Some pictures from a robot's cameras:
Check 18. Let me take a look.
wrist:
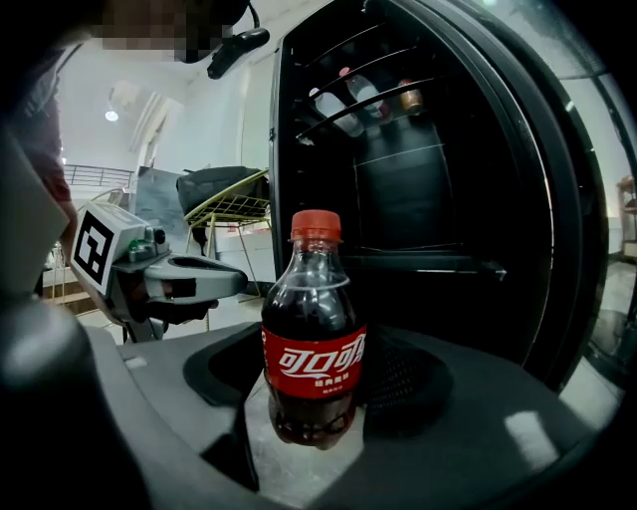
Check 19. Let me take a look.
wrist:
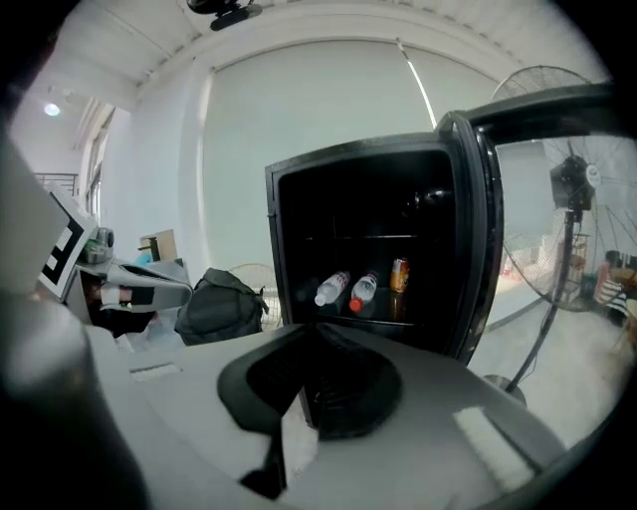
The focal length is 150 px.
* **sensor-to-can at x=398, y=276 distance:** 46.0 cm
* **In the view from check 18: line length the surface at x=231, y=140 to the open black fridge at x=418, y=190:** 154.0 cm
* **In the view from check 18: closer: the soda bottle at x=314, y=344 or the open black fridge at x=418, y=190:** The soda bottle
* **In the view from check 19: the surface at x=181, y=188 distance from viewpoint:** 87.8 cm
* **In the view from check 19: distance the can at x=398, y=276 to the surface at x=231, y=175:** 117.4 cm
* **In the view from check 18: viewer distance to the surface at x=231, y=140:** 109.4 cm
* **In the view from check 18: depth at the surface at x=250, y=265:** 87.4 cm
